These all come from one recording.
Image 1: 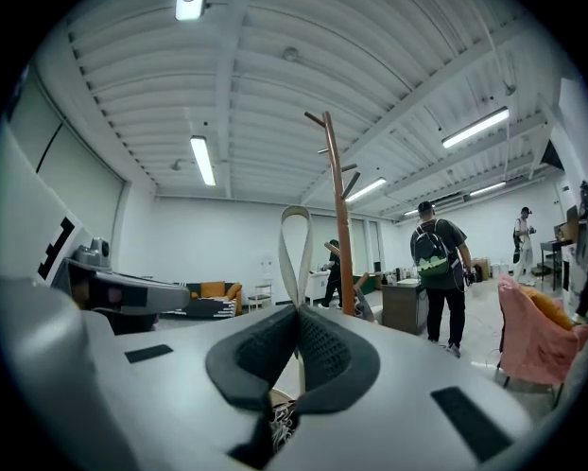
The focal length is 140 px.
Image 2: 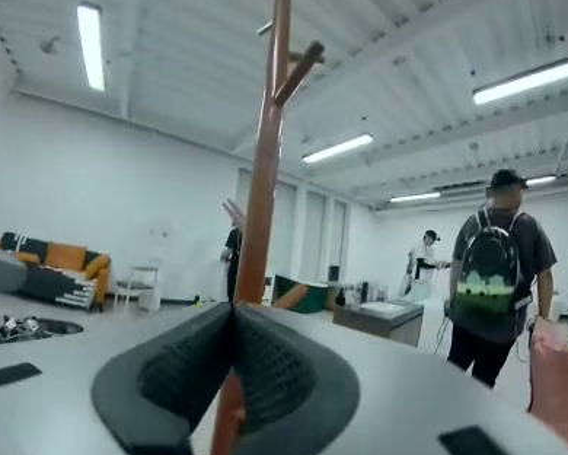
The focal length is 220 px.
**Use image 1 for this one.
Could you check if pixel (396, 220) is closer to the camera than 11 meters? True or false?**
True.

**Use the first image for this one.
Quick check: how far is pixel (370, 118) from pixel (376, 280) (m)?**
About 5.26 meters.

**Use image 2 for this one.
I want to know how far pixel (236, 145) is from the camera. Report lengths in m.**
About 4.17 meters.

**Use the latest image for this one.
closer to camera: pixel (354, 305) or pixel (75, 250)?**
Pixel (354, 305).

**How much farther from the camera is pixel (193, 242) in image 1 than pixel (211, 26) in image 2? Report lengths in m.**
1.93 meters.

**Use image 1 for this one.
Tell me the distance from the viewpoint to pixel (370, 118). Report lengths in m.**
About 1.74 meters.

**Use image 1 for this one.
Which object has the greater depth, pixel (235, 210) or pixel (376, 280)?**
Pixel (376, 280).

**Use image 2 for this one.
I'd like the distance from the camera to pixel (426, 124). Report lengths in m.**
About 3.18 meters.

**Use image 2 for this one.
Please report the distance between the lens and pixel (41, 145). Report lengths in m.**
About 2.13 meters.

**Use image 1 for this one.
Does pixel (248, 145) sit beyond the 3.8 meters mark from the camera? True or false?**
False.

